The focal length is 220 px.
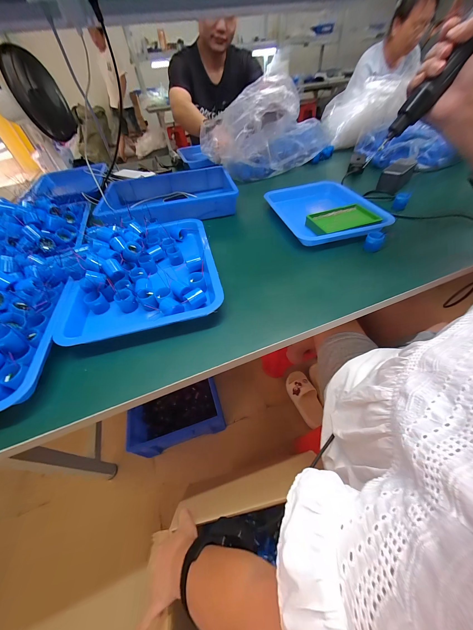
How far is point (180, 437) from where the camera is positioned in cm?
85.7

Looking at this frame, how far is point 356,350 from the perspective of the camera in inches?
17.51

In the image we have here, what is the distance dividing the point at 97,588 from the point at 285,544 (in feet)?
3.24

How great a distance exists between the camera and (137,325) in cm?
31.9

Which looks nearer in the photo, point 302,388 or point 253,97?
point 253,97

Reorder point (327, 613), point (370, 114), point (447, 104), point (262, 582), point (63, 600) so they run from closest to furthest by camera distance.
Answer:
point (327, 613) < point (262, 582) < point (447, 104) < point (63, 600) < point (370, 114)

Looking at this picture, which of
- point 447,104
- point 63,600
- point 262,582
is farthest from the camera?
point 63,600

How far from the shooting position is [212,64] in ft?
3.64

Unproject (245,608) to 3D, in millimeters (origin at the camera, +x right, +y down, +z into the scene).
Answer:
(8, 263, 193)

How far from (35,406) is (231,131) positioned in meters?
0.94

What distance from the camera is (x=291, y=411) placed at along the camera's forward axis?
951mm

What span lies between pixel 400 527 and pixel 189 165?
116.2cm

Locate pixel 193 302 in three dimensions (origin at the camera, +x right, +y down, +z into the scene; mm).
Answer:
(-71, -21, 356)

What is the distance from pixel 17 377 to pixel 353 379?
51.4cm

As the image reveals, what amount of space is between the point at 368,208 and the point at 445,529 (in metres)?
0.61

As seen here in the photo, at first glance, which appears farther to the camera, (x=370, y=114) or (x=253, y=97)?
(x=370, y=114)

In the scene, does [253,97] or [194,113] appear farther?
[194,113]

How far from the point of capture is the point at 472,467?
0.12 meters

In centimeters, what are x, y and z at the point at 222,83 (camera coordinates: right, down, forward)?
(-7.5, -126.4, 117.1)

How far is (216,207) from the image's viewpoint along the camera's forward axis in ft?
1.91

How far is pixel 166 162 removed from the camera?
1060 mm

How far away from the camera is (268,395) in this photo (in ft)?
3.29

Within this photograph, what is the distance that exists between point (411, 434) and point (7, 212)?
2.559 ft
